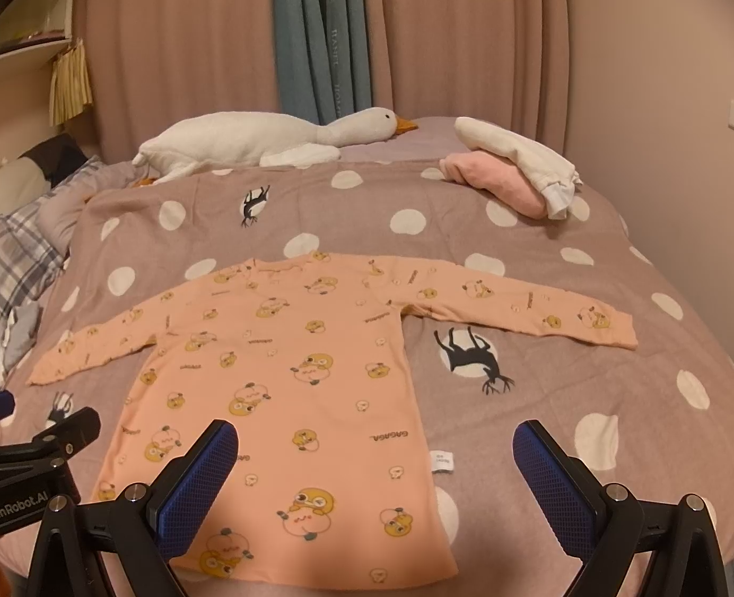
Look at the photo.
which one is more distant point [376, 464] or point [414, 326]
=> point [414, 326]
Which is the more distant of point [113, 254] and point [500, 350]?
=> point [113, 254]
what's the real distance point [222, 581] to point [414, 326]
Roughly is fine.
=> 35 cm
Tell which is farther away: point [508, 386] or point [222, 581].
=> point [508, 386]
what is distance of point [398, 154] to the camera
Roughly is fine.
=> 87 cm
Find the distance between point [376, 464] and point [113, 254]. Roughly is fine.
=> 69 cm
